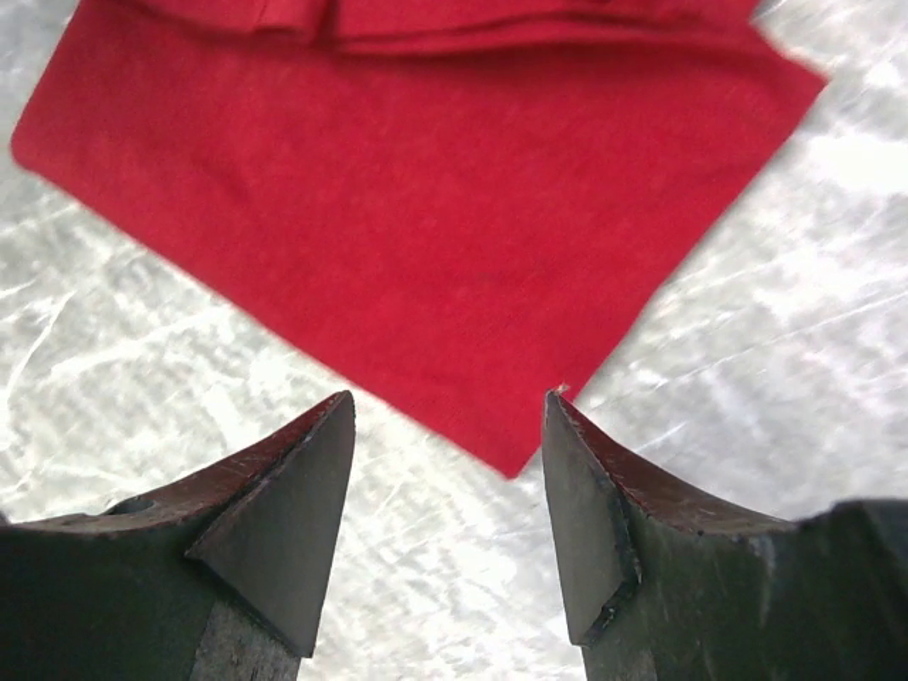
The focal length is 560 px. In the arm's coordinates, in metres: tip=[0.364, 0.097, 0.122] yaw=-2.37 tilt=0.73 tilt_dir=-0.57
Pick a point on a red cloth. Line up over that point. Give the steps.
Red cloth: pixel (449, 192)
Spot straight below the gripper: (502, 340)
Error right in the picture ≈ -0.025 m
Error up in the picture ≈ 0.065 m
Picture right, in the arm's axes = (cos(yaw), sin(yaw)) = (cos(-2.37), sin(-2.37)) = (-0.717, -0.697)
Picture up, in the arm's axes = (-sin(yaw), cos(yaw)) = (0.697, -0.717)
Move = error right · picture right + error up · picture up = -0.025 · (-0.717, -0.697) + 0.065 · (0.697, -0.717) = (0.063, -0.029) m
Goal = tip + move = (0.364, 0.097) + (0.063, -0.029) = (0.427, 0.068) m
Distance to move = √(0.063² + (-0.029)²) = 0.069 m
Lined up before moving (within 0.02 m)? 0.069 ≥ 0.02, so no
